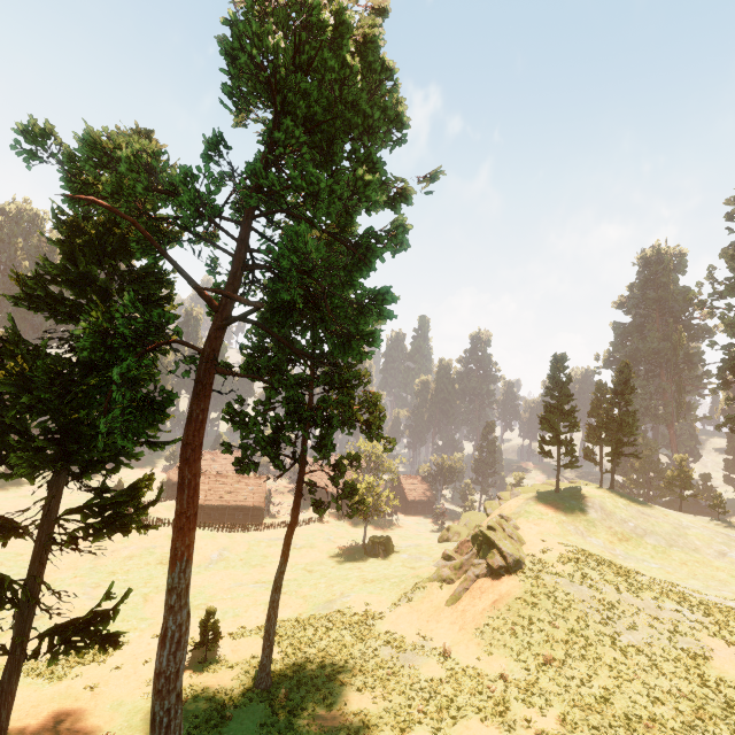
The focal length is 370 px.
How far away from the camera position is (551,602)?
25266 millimetres

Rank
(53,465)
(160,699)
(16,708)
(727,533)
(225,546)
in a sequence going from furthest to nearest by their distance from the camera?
(225,546), (727,533), (16,708), (53,465), (160,699)

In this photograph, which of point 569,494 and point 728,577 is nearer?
point 728,577

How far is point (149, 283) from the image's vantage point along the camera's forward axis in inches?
853

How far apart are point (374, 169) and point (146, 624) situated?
38834 millimetres

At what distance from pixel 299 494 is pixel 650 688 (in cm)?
2196

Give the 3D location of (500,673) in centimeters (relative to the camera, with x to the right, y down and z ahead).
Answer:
(791, 1824, 2191)

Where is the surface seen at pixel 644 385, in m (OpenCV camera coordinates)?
(60.33, 3.87, 79.94)

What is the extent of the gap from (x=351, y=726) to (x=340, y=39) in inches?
1251

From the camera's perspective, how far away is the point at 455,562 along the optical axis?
35.1m

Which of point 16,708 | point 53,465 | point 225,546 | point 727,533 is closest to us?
point 53,465

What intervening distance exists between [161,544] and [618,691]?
47.8m

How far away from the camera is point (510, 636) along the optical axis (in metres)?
24.0

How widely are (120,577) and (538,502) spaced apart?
149ft

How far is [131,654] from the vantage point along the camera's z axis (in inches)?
1059

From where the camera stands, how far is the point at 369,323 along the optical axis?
16.5 metres

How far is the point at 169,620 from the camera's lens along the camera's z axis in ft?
41.8

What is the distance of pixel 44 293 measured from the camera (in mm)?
18797

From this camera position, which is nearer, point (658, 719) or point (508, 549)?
point (658, 719)

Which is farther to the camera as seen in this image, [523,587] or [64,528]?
[523,587]

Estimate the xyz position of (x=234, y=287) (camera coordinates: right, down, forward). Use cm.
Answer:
(-580, -349, 1606)

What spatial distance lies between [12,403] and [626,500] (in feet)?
177

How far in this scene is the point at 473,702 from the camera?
2011 cm
